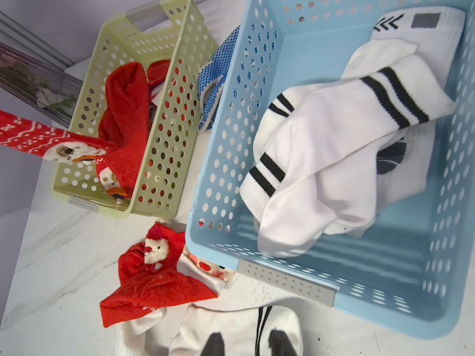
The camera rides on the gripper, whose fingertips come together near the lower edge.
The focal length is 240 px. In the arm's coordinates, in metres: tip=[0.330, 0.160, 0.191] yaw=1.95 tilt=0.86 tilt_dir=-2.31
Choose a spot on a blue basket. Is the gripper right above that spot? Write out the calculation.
Blue basket: at (391, 277)
Where the gripper would land: (324, 308)
Gap right in the image ≈ 0.063 m
Gap up in the image ≈ 0.028 m
Image right, in the arm's axes = (cos(yaw), sin(yaw)) = (cos(1.95), sin(1.95)) = (-0.370, 0.929)
Image up, in the arm's axes = (-sin(yaw), cos(yaw)) = (-0.929, -0.370)
Move = gap right * image right + gap up * image up = 0.063 * (-0.370, 0.929) + 0.028 * (-0.929, -0.370) = (-0.049, 0.048) m
Target = tip + move = (0.330, 0.160) + (-0.049, 0.048) = (0.281, 0.208) m
Length of the move = sqrt((-0.049)^2 + 0.048^2) = 0.069 m
Lined up (within 0.02 m)? 0.069 >= 0.02, so no
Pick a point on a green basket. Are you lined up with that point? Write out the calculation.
Green basket: at (183, 44)
Where the gripper would land: (324, 308)
Gap right in the image ≈ -0.139 m
Gap up in the image ≈ 0.302 m
Image right, in the arm's axes = (cos(yaw), sin(yaw)) = (cos(1.95), sin(1.95)) = (-0.370, 0.929)
Image up, in the arm's axes = (-sin(yaw), cos(yaw)) = (-0.929, -0.370)
Move = gap right * image right + gap up * image up = -0.139 * (-0.370, 0.929) + 0.302 * (-0.929, -0.370) = (-0.229, -0.241) m
Target = tip + move = (0.330, 0.160) + (-0.229, -0.241) = (0.101, -0.081) m
Length of the move = sqrt((-0.229)^2 + (-0.241)^2) = 0.332 m
Lined up (within 0.02 m)? 0.332 >= 0.02, so no
